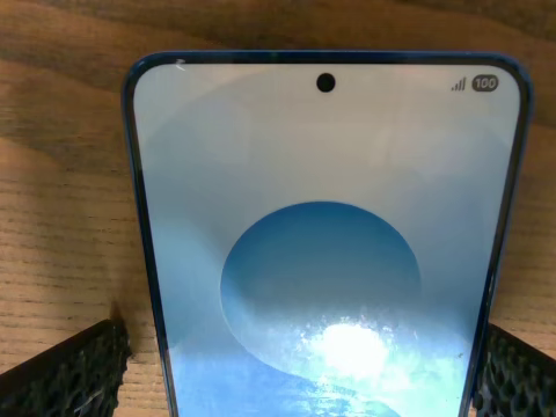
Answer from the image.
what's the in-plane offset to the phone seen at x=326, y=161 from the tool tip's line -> Right 0.6 centimetres; up 4.7 centimetres
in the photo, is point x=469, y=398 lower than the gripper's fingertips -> Yes
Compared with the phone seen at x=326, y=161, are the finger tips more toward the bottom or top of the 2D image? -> Bottom
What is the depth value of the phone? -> 7.8 centimetres
